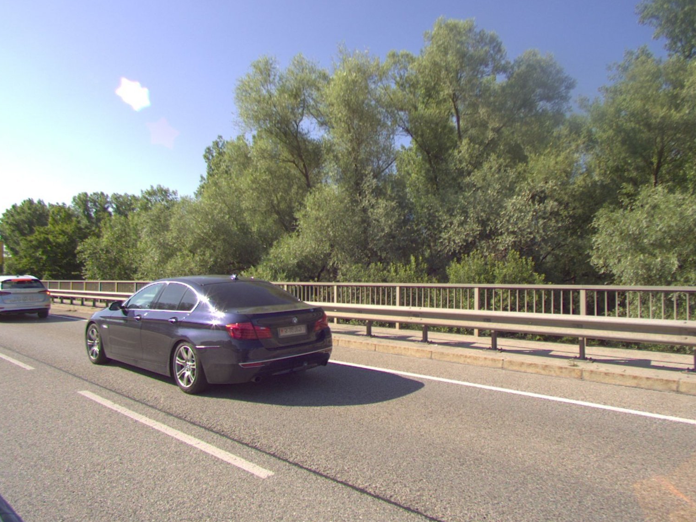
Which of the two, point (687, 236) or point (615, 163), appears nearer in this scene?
point (687, 236)

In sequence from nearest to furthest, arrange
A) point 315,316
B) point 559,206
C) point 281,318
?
point 281,318
point 315,316
point 559,206

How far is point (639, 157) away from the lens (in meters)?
22.4

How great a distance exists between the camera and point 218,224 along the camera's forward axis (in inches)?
883

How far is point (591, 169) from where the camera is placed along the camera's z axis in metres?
19.6

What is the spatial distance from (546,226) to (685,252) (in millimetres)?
5191

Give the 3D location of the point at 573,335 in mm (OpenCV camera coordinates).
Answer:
(3112, 1005, 6353)

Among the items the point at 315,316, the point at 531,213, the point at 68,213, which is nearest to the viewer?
the point at 315,316

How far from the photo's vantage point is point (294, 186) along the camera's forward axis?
84.2 ft

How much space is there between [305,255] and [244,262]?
507 cm

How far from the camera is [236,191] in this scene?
26546 mm

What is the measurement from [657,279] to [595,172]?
770cm

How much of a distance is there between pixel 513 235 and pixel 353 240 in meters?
6.92

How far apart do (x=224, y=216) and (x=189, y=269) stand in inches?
171

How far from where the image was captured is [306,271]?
22.8 metres

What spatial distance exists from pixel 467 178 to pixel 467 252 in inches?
172

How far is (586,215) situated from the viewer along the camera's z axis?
2267cm

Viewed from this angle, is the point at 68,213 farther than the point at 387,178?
Yes

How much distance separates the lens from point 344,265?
20.4 metres

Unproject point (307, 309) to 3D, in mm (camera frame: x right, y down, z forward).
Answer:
(-501, 581, 5637)

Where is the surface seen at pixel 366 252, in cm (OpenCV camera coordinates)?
(91, -41, 2230)

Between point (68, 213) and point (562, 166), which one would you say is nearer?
point (562, 166)

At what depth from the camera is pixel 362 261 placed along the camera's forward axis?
2317 centimetres
